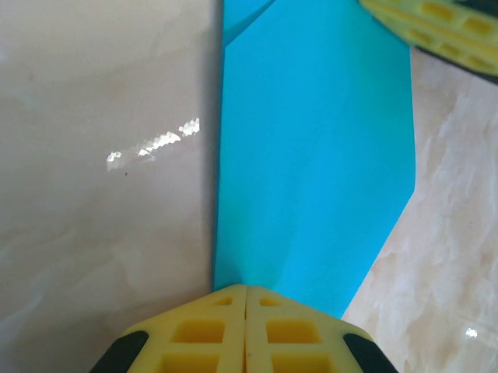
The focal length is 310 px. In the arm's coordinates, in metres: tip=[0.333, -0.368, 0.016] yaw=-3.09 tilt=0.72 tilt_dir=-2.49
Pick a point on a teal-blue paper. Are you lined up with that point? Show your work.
Teal-blue paper: at (317, 148)
Where the gripper would land if lowered vertically: (243, 298)
Offset right in the image ~ 0.028 m
Offset up in the image ~ 0.048 m
Image right, in the arm's axes = (cos(yaw), sin(yaw)) = (cos(-3.09), sin(-3.09)) = (-0.999, -0.052)
Image up, in the arm's axes = (-sin(yaw), cos(yaw)) = (0.052, -0.999)
Move = offset right * image right + offset up * image up = 0.028 * (-0.999, -0.052) + 0.048 * (0.052, -0.999) = (-0.025, -0.049) m
Goal = tip + move = (0.333, -0.368) + (-0.025, -0.049) = (0.308, -0.417) m
Distance to move = sqrt((-0.025)**2 + (-0.049)**2) = 0.055 m
Lined up (within 0.02 m)? 0.055 >= 0.02, so no
